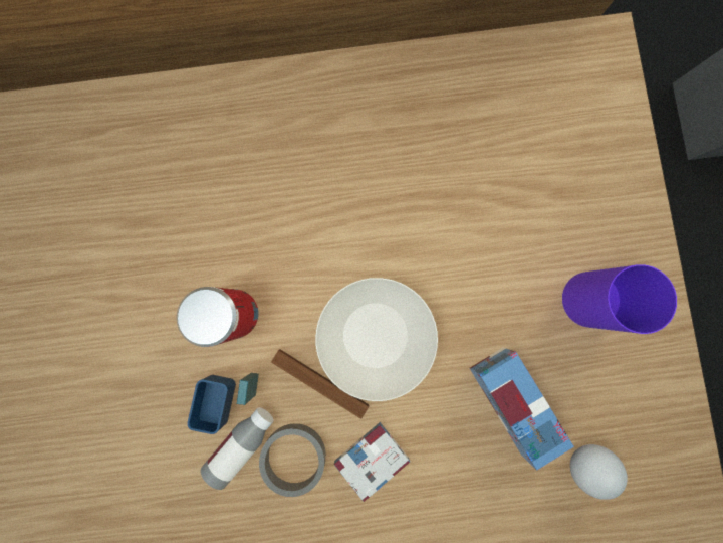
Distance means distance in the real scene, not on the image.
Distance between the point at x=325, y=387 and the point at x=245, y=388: 11.2 cm
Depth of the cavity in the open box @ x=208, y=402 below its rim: 3.3 cm
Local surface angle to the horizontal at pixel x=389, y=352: 0°
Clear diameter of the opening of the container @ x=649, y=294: 8.2 cm
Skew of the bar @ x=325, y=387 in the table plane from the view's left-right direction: 32°
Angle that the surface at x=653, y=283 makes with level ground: 90°
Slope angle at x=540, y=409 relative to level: 0°
